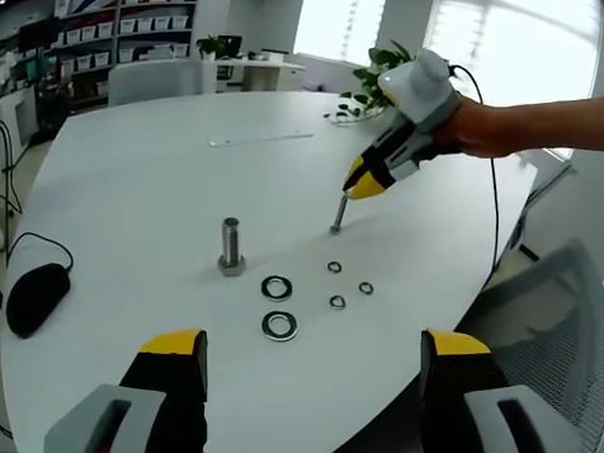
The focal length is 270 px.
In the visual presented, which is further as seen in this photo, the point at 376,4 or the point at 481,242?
the point at 376,4

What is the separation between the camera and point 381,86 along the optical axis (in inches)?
10.16

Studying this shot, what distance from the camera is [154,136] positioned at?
23.42 inches

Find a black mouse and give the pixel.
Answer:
[36,297]

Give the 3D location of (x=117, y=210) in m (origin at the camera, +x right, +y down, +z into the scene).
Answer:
(-0.293, -0.023, 0.353)

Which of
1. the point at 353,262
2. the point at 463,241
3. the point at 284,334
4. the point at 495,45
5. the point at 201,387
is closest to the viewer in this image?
the point at 201,387

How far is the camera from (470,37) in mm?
1889

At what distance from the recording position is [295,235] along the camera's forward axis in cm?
38.1

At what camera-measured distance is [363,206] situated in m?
0.473

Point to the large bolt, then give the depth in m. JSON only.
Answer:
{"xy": [230, 245], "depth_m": 0.282}

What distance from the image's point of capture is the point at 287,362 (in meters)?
0.230

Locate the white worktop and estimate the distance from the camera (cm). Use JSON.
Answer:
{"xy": [142, 180], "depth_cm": 42.9}

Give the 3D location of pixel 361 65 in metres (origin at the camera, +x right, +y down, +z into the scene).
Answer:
(0.821, -2.248, 3.200)

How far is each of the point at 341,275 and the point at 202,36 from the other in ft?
18.183

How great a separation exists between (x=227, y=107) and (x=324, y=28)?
3.770 metres

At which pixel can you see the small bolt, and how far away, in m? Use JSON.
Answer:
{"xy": [339, 215], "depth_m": 0.377}

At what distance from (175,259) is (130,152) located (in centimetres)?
37.8

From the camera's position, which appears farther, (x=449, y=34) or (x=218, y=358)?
(x=449, y=34)

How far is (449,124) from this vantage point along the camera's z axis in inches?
9.92

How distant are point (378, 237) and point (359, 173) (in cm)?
11.4

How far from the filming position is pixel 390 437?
177 mm
